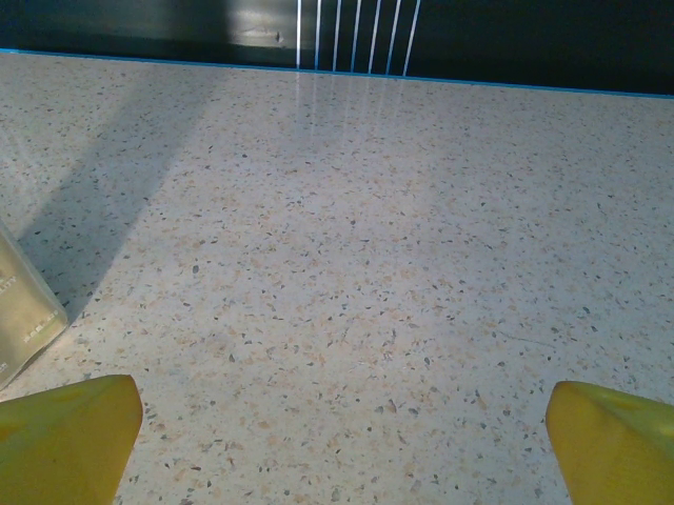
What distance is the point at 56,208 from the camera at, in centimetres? 24.0 cm
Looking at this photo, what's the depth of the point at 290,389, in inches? 7.0 in
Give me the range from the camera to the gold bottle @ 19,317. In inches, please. 6.3 in
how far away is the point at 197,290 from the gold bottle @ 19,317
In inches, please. 2.9 in
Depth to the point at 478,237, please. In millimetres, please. 254 mm
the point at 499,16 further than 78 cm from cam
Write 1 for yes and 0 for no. 0
